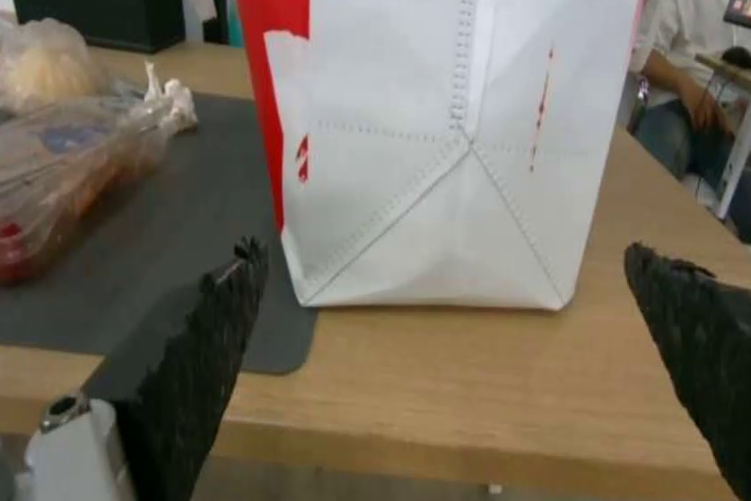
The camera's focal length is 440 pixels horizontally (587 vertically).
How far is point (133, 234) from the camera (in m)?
0.34
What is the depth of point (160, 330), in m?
0.08
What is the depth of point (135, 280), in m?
0.30
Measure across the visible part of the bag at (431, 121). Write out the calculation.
Real span ≈ 23.2 cm
Edges: (261, 121), (614, 121)
Span in pixels = 614 - 261 = 353 px
